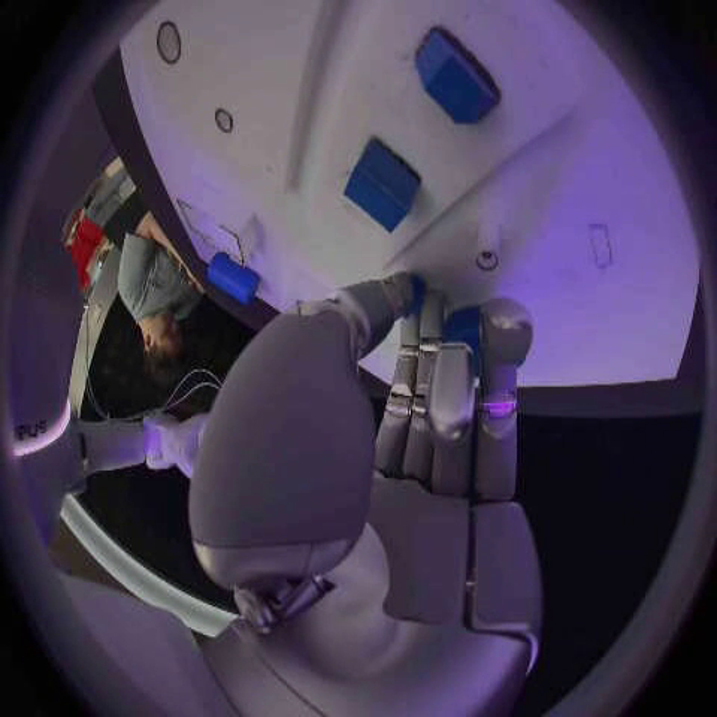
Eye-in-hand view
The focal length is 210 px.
> depth of the spot at pixel x=525, y=194
Report lengths in cm.
5.0 cm
> Depth estimate for the spot at pixel x=305, y=268, please. Report lengths in cm.
15.7 cm
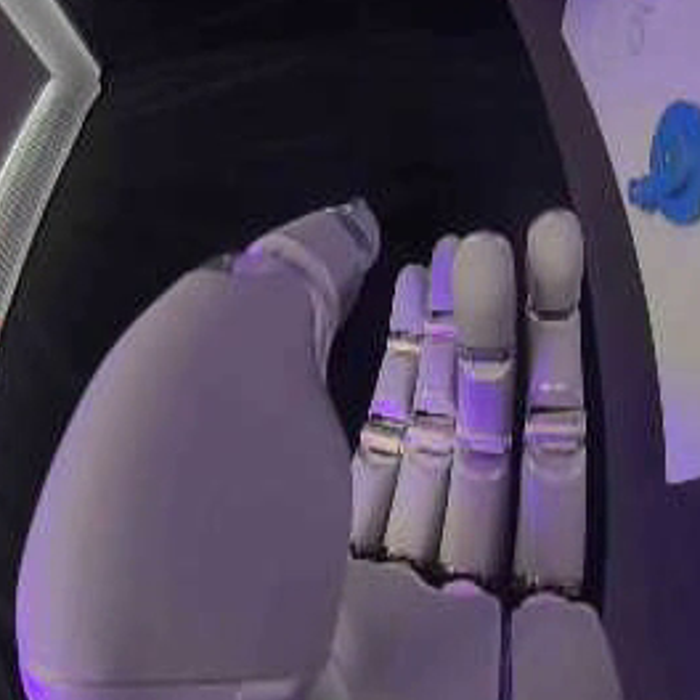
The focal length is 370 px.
> depth of the spot at pixel x=184, y=1
Report lengths in cm.
102.2 cm
> Depth estimate for the spot at pixel x=41, y=35, please. Report lengths in cm.
94.3 cm
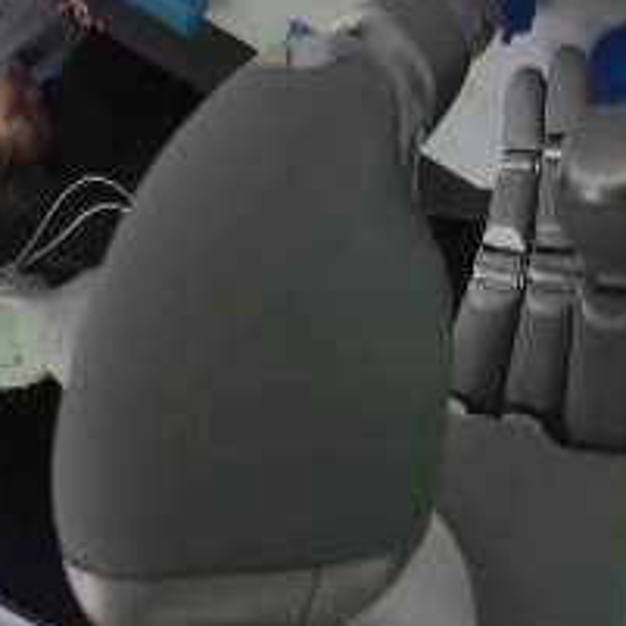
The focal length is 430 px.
> depth of the spot at pixel x=611, y=38
Report lengths in cm.
9.4 cm
> Depth estimate for the spot at pixel x=615, y=23, please. Report lengths in cm.
9.2 cm
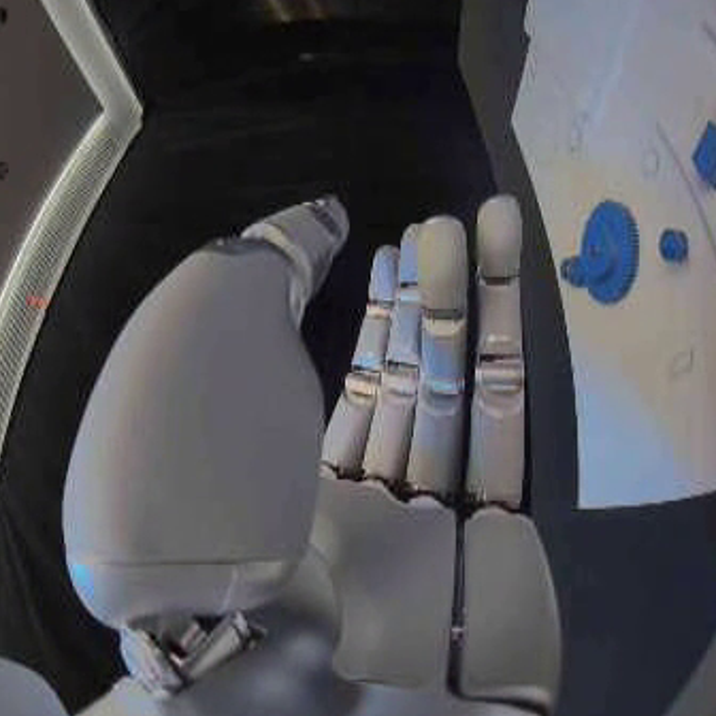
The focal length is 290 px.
> depth of the spot at pixel x=538, y=171
Report lengths in cm.
28.8 cm
> Depth estimate for the spot at pixel x=118, y=79, please. Report lengths in cm.
88.7 cm
